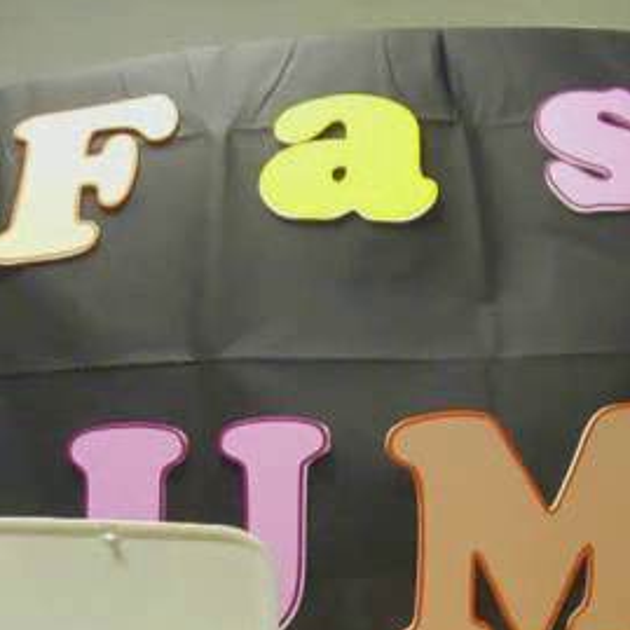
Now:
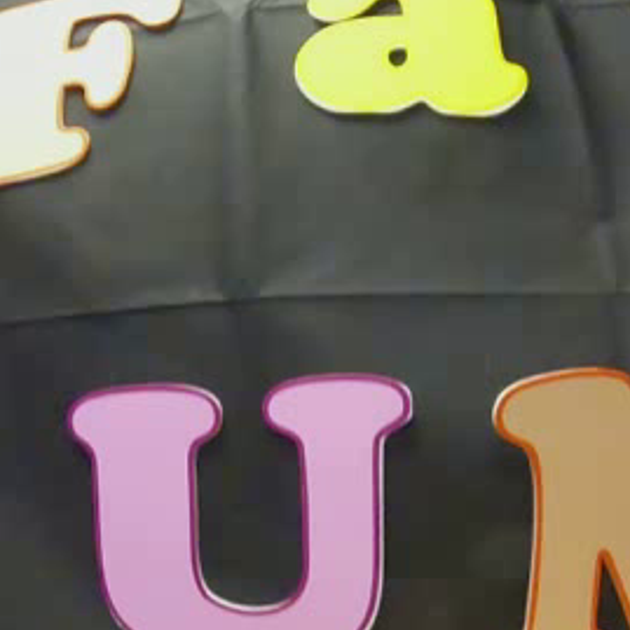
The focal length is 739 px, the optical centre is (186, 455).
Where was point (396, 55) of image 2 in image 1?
[338, 171]
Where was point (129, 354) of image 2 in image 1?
[119, 399]
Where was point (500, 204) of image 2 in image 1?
[408, 290]
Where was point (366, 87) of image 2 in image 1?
[311, 199]
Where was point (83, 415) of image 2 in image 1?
[79, 445]
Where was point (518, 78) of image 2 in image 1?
[430, 190]
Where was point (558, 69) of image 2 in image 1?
[464, 180]
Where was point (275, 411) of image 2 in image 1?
[227, 444]
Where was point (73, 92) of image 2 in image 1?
[88, 191]
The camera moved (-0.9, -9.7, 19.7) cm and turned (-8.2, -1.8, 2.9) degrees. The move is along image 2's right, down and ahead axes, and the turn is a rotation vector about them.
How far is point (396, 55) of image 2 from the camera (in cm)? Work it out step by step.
In image 1: (338, 171)
Lens distortion: too large to triangulate
Depth ≈ 64.4 cm
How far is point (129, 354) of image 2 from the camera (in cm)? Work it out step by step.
In image 1: (119, 399)
Lens distortion: too large to triangulate
Depth ≈ 69.3 cm
